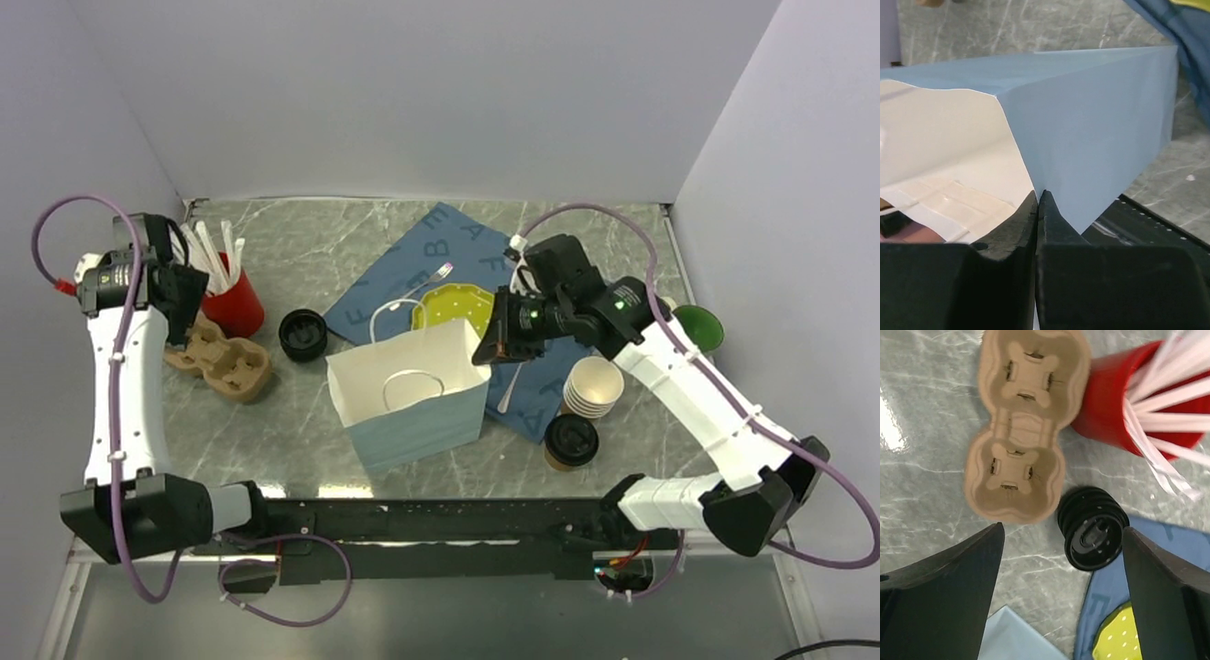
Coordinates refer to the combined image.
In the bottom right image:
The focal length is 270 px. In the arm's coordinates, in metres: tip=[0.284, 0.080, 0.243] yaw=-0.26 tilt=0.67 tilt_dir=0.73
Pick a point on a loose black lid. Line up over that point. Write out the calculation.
Loose black lid: pixel (1091, 535)
Where the gripper would land: (1001, 461)
Offset right in the image ≈ 0.109 m
Offset up in the image ≈ -0.105 m
Image right, in the arm's axes = (cos(yaw), sin(yaw)) = (cos(-0.26), sin(-0.26)) = (0.966, -0.257)
Image up, in the arm's axes = (-sin(yaw), cos(yaw)) = (0.257, 0.966)
Move = offset right × image right + offset up × image up = 0.109 × (0.966, -0.257) + (-0.105) × (0.257, 0.966) = (0.078, -0.129) m
Target = tip + move = (0.284, 0.080) + (0.078, -0.129) = (0.362, -0.049) m
Length of the move = √(0.078² + (-0.129)²) = 0.151 m
Already lined up (within 0.02 m)? 0.151 ≥ 0.02, so no
